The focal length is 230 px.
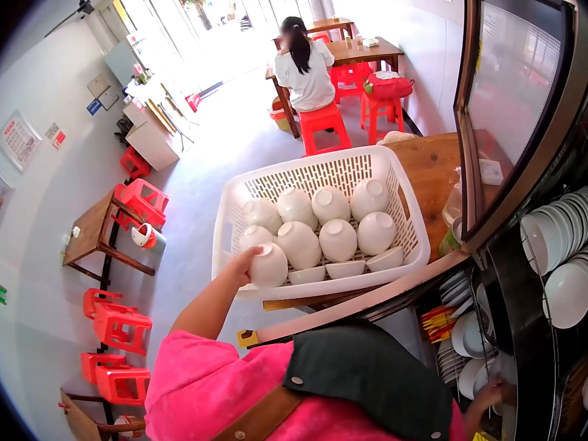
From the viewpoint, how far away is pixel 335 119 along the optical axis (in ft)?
5.23

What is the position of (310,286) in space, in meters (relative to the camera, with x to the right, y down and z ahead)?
(0.039, 0.160, 0.529)

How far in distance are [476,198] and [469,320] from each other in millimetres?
434

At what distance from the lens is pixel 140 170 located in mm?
2900

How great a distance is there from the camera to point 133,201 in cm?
191.4

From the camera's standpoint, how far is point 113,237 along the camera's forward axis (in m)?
2.47

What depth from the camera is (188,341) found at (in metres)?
0.30

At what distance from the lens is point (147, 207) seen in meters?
2.07

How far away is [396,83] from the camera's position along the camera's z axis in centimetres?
130.5

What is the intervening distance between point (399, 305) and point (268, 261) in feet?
2.62

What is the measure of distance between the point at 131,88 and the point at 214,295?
3125 mm

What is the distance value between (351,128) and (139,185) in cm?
239.4

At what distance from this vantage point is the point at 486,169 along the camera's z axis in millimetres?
632

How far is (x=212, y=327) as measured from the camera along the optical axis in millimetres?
389

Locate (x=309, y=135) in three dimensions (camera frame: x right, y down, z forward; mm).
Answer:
(108, -648, 1636)

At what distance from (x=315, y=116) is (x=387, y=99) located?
570 millimetres

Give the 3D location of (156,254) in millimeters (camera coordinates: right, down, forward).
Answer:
(-1444, 342, 2023)
